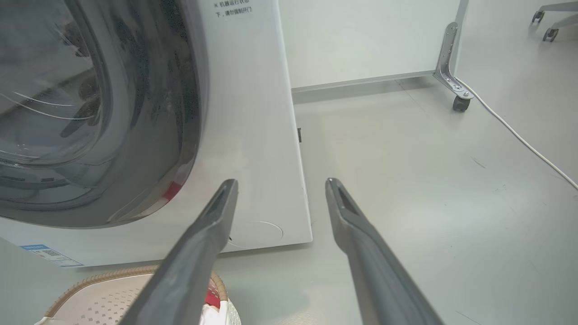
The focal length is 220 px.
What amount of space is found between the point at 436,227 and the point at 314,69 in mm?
659

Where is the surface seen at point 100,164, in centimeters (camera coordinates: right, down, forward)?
(-23.4, -1.8, 27.1)

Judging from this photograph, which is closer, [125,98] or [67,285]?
[125,98]

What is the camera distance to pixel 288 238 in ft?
1.456

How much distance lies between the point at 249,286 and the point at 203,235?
1.401 feet

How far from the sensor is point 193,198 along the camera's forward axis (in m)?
0.341

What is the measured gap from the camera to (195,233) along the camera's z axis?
0.252 feet

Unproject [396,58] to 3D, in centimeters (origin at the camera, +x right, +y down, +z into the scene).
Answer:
(38.8, -43.4, 79.1)

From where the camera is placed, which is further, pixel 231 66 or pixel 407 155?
pixel 407 155

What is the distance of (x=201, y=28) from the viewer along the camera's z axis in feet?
0.612

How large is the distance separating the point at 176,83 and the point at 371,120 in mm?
728

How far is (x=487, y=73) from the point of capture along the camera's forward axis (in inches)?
35.51

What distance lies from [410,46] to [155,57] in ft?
2.851

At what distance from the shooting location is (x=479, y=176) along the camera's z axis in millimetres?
547

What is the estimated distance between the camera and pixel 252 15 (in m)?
0.194

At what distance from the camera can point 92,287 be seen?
342mm

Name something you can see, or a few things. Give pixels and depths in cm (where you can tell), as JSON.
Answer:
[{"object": "basket", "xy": [100, 293], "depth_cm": 34.7}, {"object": "white cable", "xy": [519, 135]}, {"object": "castor leg", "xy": [460, 102], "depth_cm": 72.0}]

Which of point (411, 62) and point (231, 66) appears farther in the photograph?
point (411, 62)
